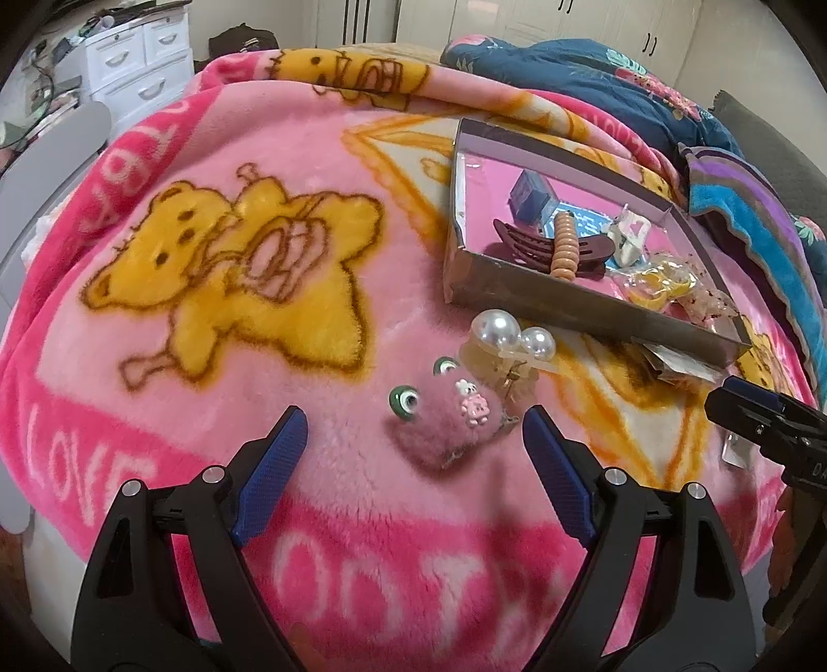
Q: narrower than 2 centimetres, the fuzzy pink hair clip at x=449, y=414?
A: no
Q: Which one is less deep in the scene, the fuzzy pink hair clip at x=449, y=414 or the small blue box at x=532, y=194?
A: fuzzy pink hair clip
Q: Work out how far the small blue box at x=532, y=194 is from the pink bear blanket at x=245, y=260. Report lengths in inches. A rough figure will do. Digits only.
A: 8
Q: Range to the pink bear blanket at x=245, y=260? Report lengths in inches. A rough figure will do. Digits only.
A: 7
